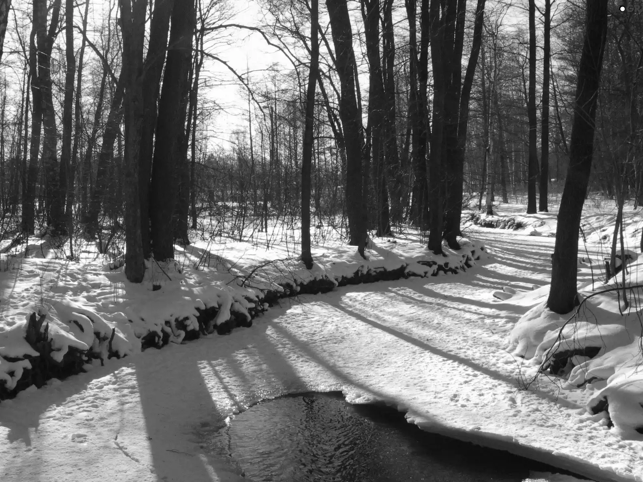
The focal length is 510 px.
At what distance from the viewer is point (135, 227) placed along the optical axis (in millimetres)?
7406

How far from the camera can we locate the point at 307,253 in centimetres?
1046

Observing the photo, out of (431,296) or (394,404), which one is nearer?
(394,404)

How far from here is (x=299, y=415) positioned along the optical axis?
514 centimetres

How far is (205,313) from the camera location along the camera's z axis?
757 cm

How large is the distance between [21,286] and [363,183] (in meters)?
8.42

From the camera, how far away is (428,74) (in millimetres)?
15973

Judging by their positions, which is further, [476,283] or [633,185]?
[476,283]

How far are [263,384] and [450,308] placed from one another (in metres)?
4.64

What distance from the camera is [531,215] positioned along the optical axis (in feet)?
78.2

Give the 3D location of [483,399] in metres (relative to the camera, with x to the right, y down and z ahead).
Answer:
(1.67, 1.64, 5.28)

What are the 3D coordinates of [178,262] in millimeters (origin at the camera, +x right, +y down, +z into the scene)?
(-2437, 360, 8572)

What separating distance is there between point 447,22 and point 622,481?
12.3 m

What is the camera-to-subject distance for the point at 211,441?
4.48 metres

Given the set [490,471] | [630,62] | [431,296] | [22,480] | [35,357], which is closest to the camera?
[22,480]

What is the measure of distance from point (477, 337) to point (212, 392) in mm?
3936

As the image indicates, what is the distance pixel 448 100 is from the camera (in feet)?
46.7

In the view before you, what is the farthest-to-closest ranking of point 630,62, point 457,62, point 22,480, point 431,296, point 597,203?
1. point 597,203
2. point 457,62
3. point 431,296
4. point 630,62
5. point 22,480

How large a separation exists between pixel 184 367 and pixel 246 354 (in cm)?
93

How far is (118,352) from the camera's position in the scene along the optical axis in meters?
6.14

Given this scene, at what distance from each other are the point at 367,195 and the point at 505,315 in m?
6.34

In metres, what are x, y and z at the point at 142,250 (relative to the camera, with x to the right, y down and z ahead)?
(-2.73, 0.14, 7.66)

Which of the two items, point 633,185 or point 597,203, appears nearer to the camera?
point 633,185
